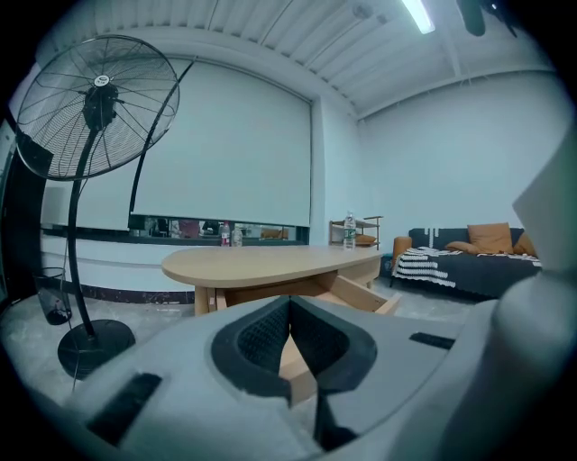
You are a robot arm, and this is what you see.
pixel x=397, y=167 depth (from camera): 1.668 metres
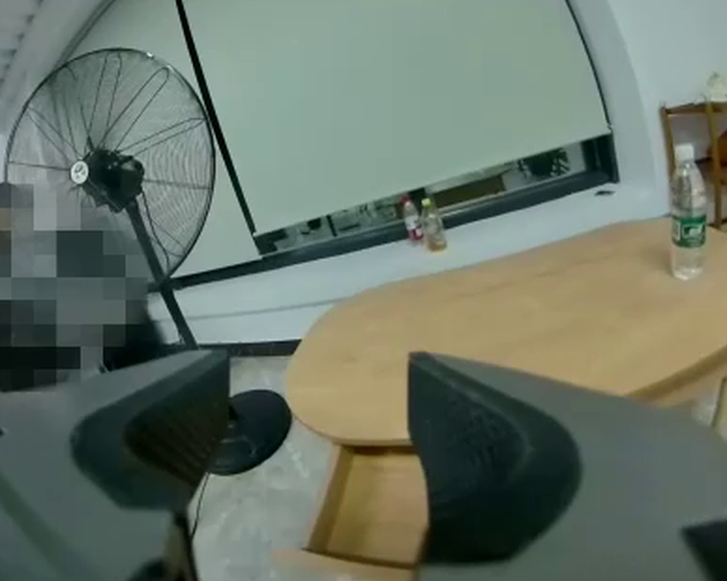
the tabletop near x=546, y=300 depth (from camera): 0.555 metres
